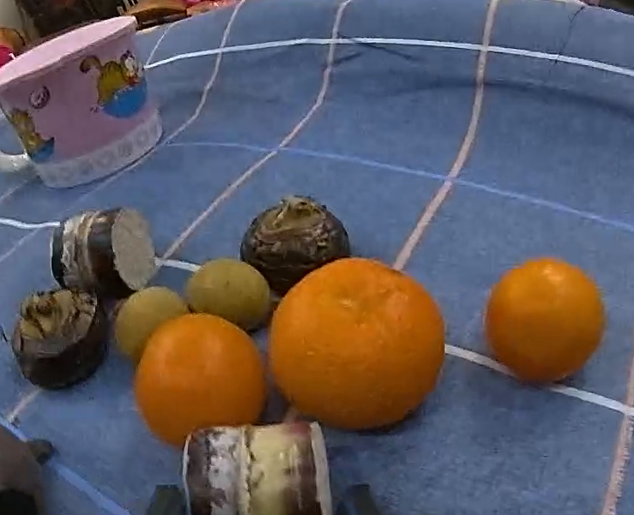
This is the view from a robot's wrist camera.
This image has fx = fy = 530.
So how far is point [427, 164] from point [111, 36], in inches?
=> 7.0 inches.
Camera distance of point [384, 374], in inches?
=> 4.7 inches.
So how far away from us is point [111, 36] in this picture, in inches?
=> 10.1 inches.
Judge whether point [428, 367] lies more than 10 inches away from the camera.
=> No.
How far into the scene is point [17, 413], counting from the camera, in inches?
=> 6.1 inches.
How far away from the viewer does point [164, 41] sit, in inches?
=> 15.2 inches.
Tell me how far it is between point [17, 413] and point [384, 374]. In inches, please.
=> 5.0 inches.
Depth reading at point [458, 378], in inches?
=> 5.7 inches.
